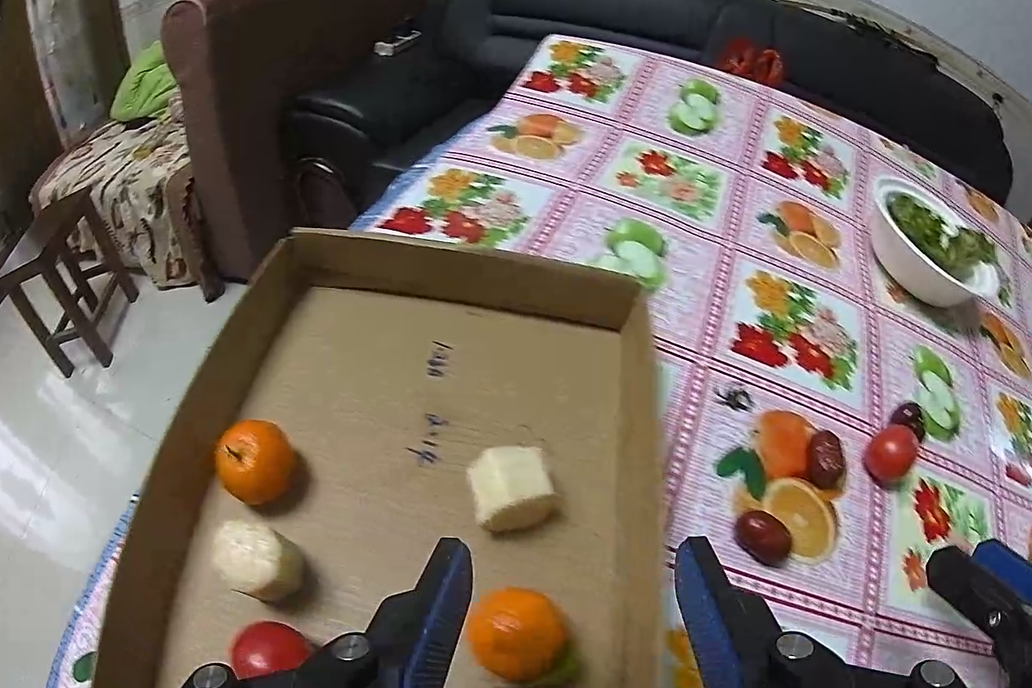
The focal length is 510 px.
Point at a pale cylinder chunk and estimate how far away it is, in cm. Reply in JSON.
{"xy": [513, 489], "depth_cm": 18.9}
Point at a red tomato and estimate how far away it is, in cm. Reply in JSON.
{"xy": [262, 648], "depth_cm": 13.6}
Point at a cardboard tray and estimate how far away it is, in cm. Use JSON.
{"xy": [353, 341], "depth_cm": 24.7}
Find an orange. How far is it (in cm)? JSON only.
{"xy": [517, 633], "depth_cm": 15.6}
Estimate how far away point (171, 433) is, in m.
0.166
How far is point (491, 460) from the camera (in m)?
0.193
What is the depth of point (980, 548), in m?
0.159
